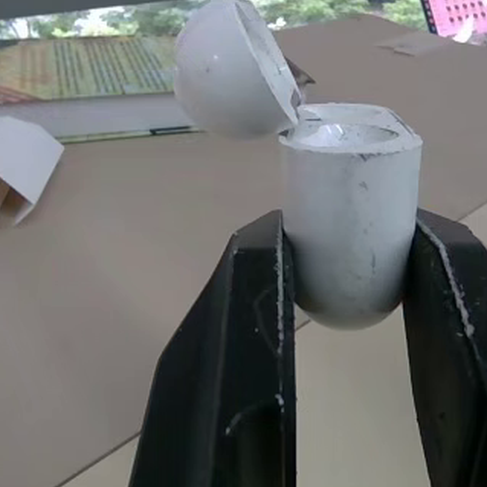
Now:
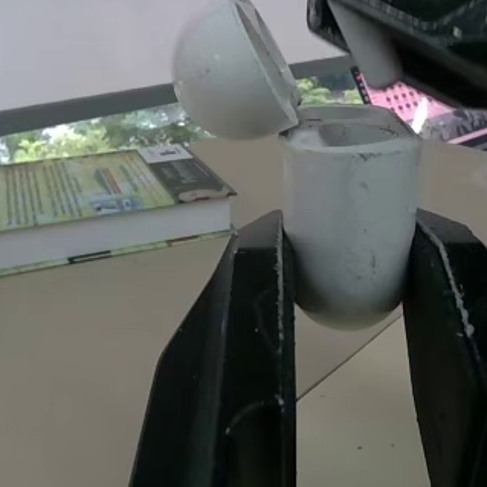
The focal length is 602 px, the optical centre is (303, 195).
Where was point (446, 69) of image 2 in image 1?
moved
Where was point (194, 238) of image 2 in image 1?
hidden
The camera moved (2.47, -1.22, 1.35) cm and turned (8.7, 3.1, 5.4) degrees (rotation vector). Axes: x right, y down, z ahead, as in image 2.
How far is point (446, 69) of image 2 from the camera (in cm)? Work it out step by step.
Match in image 1: it moved, so can't triangulate
Depth ≈ 7.4 cm
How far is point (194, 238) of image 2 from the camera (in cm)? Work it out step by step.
Match in image 1: hidden, so can't triangulate
Depth ≈ 39.7 cm
